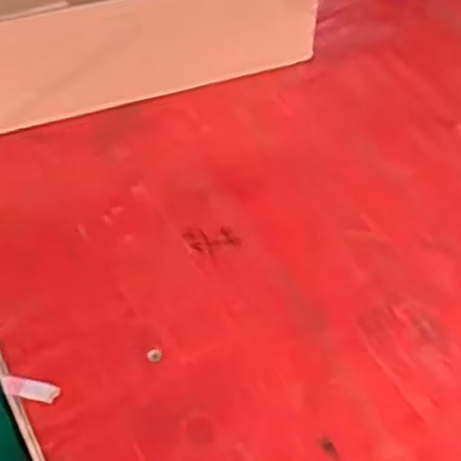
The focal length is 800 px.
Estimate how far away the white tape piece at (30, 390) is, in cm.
53.1
